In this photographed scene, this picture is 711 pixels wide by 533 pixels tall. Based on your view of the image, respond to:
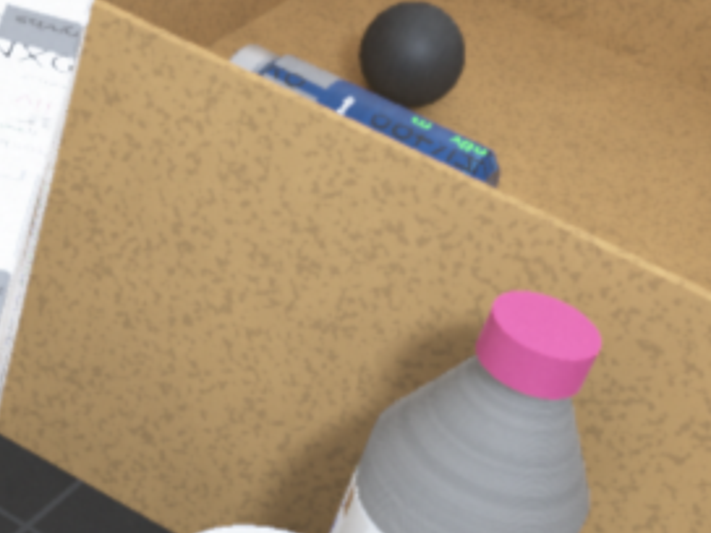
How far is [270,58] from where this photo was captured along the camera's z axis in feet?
2.500

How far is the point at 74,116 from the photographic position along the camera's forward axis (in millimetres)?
521

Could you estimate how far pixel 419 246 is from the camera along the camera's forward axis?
1.610 feet

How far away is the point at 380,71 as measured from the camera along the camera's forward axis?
0.884 metres

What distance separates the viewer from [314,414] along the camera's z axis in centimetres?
52.8

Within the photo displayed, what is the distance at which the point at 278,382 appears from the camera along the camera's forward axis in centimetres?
52.9

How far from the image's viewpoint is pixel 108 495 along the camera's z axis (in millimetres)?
577

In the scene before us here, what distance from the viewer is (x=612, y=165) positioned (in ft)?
3.054
